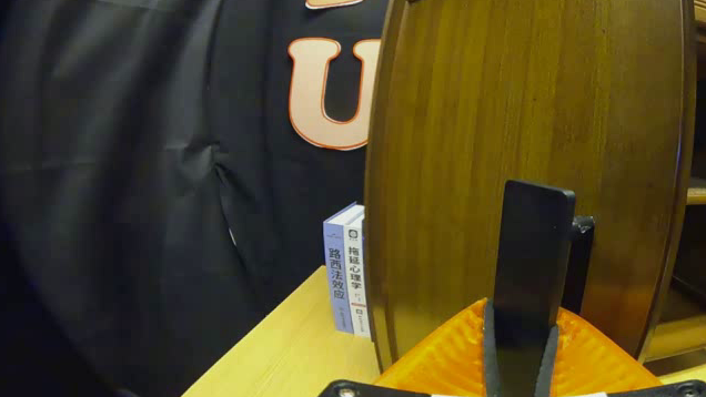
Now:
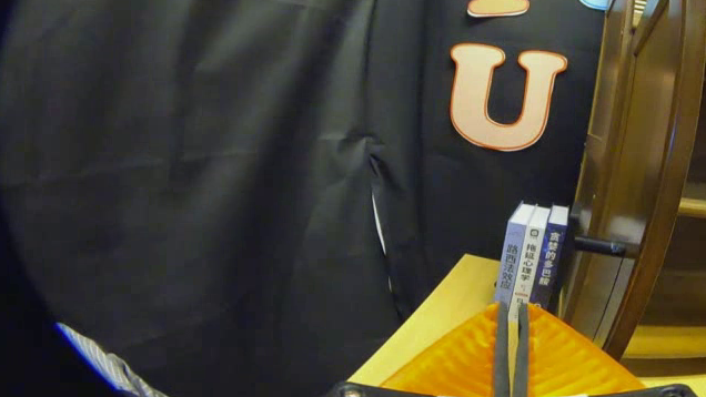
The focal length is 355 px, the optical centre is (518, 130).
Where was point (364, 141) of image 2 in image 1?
[209, 149]
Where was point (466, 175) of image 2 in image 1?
[310, 180]
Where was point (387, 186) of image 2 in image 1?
[238, 197]
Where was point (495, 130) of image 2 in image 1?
[333, 128]
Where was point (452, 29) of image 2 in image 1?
[292, 24]
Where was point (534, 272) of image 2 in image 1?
[363, 279]
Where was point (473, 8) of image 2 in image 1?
[311, 0]
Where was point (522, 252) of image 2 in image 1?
[345, 256]
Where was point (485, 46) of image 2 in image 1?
[322, 38]
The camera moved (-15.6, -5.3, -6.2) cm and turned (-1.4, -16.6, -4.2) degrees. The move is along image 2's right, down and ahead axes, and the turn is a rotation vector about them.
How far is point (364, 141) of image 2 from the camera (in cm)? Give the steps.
Same point in image 1: (209, 149)
Lens distortion: too large to triangulate
Estimated depth ≈ 96.3 cm
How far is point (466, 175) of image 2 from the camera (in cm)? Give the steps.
Same point in image 1: (310, 180)
Lens distortion: too large to triangulate
Estimated depth ≈ 104.0 cm
